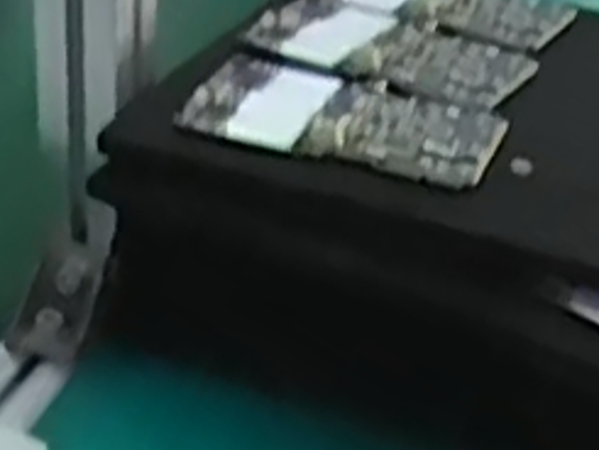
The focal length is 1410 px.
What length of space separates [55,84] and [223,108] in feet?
0.232

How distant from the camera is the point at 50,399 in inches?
24.83

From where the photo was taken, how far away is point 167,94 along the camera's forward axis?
1.932 ft

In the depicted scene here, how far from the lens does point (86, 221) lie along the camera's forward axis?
635 millimetres

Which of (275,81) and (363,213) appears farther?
(275,81)

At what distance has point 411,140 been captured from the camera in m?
0.578

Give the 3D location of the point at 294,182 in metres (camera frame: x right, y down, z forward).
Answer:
(-0.002, -0.017, 0.556)

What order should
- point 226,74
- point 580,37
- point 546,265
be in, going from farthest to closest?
point 580,37 > point 226,74 > point 546,265

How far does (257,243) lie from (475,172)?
91 millimetres

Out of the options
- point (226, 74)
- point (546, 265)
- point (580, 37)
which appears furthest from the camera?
point (580, 37)

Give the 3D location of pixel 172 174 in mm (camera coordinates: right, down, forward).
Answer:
(-50, -20, 561)

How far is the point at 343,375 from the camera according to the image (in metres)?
0.597

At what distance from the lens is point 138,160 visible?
1.867 feet

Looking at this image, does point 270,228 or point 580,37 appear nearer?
point 270,228

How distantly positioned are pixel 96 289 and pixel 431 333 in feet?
0.545

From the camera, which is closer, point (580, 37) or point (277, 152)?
point (277, 152)

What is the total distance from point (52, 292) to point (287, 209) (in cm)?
15.4

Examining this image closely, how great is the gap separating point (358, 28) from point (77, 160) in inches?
5.94

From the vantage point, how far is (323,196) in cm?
54.8

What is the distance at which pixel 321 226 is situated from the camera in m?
0.548

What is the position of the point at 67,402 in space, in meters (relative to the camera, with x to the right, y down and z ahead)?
(-0.102, 0.078, 0.635)

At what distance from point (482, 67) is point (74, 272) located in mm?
208
